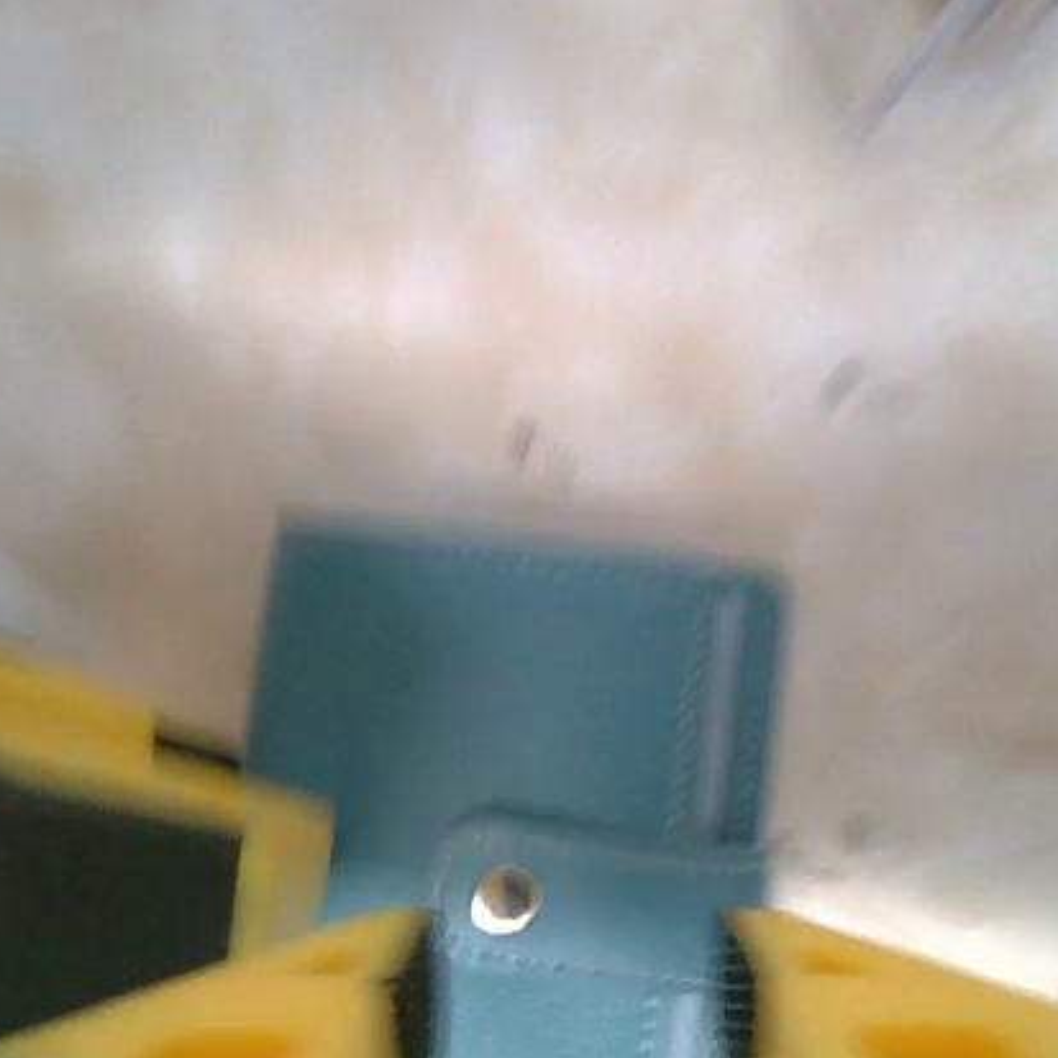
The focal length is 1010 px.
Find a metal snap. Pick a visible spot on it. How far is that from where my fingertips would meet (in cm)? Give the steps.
Where the fingertips would meet: at (581, 960), depth ~ 9.3 cm
Metal snap: at (508, 895), depth ~ 14.8 cm
Ahead = object depth - fingertip depth = 14.8 - 9.3 = 5.5 cm
Right of the fingertips ~ -1.0 cm
Down from the fingertips ~ 1.1 cm
Total distance = sqrt(ahead**2 + right**2 + down**2) = sqrt(5.5**2 + (-1.0)**2 + 1.1**2) = 5.7 cm
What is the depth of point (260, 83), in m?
0.175
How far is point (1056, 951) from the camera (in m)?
0.156
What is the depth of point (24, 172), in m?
0.178
